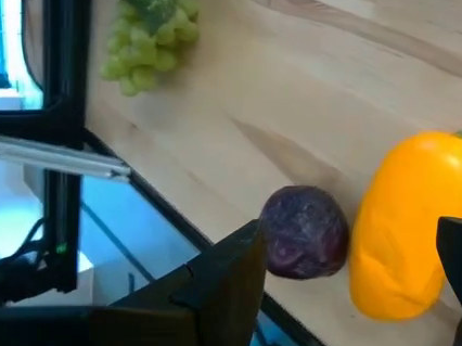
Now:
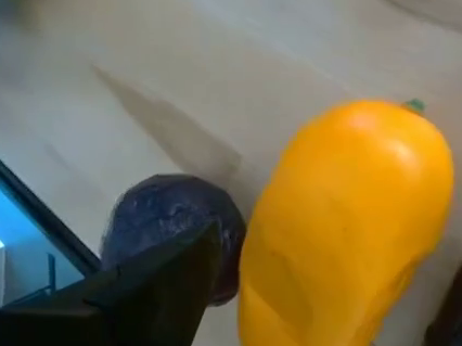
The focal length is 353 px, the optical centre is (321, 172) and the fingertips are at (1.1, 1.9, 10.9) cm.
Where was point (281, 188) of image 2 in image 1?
[378, 192]
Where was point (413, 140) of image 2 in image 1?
[461, 156]
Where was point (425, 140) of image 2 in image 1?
out of view
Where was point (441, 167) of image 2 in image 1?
out of view
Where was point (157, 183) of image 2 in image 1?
[291, 191]
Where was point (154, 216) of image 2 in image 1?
[294, 211]
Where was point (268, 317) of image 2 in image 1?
[376, 268]
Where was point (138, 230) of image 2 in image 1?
[284, 220]
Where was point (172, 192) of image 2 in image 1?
[302, 196]
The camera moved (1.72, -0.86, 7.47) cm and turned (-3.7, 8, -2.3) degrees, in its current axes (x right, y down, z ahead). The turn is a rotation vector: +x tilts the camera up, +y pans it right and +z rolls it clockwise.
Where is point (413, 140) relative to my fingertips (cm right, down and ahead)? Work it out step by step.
In image 1: (461, 156)
Lens distortion: small
With the camera's turn undone = (461, 156) rotated by (3.7, -8, 2.3) degrees = (408, 139)
Parallax in x = 408 - 413 = -5 px, too small to triangulate
Depth by eye: about 9.2 cm
Right of the camera = (x - centre x) * depth / focal length = (413 - 321) * 9.2 / 353 = 2.4 cm
Down from the camera = (y - centre y) * depth / focal length = (140 - 172) * 9.2 / 353 = -0.8 cm
Offset = (right, down, depth) - fingertips = (2.4, -0.8, 9.2) - (1.1, 1.9, 10.9) = (1.3, -2.7, -1.7) cm
Is that point where the fingertips would close? no
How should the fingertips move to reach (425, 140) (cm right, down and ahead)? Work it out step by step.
In image 1: out of view, so can't triangulate
Depth by eye: about 9.4 cm
Right of the camera = (x - centre x) * depth / focal length = (425 - 321) * 9.4 / 353 = 2.8 cm
Down from the camera = (y - centre y) * depth / focal length = (140 - 172) * 9.4 / 353 = -0.9 cm
Offset = (right, down, depth) - fingertips = (2.8, -0.9, 9.4) - (1.1, 1.9, 10.9) = (1.7, -2.8, -1.5) cm
Is that point where the fingertips would close? no
